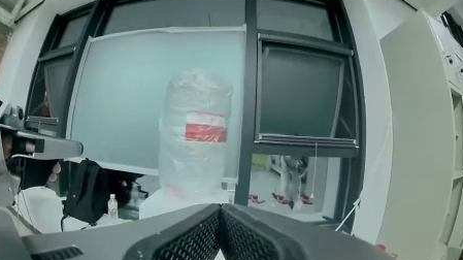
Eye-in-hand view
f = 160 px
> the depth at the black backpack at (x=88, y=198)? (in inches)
The black backpack at (x=88, y=198) sits about 35.9 in away.
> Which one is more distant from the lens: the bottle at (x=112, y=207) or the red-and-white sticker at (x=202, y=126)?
the bottle
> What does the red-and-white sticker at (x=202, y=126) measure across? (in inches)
It measures about 3.8 in.
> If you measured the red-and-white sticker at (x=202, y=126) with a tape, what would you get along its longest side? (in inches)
My estimate is 5.7 in.
